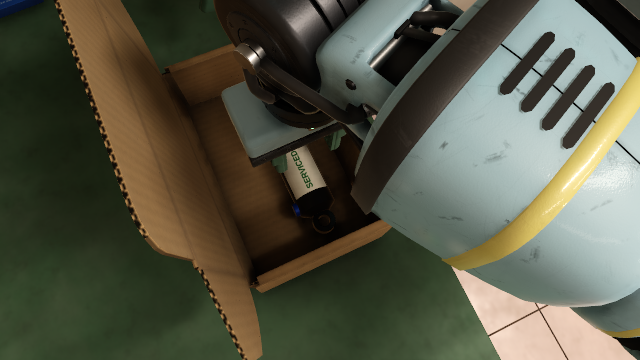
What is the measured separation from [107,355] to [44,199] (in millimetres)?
176

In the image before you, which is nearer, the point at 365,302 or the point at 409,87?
the point at 409,87

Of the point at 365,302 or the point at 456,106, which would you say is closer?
the point at 456,106

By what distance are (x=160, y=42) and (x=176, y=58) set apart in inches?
1.18

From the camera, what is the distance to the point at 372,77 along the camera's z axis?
0.180m

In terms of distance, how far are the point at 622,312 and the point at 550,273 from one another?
39 mm

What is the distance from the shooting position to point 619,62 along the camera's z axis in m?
0.159

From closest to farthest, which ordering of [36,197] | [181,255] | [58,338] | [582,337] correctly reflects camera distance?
1. [181,255]
2. [58,338]
3. [36,197]
4. [582,337]

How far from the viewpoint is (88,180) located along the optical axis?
1.545 feet

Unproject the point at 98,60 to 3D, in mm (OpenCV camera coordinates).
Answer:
(-124, -67, 246)

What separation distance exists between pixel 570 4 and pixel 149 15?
1.636 feet

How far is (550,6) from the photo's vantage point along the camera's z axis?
16.1 cm

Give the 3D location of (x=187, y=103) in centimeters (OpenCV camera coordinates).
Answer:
(-15.1, -8.7, 50.2)

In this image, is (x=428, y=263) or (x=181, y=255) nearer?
(x=181, y=255)

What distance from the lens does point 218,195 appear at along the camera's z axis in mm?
435

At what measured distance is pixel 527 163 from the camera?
0.146 meters

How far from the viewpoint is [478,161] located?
0.485ft

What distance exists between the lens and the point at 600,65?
15.6cm

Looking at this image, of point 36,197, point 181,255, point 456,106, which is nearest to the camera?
point 456,106

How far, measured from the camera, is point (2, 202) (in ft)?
1.506

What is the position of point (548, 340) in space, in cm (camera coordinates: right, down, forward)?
(63.4, 44.5, 121.9)

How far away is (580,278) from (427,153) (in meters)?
0.070

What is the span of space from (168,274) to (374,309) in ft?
0.695
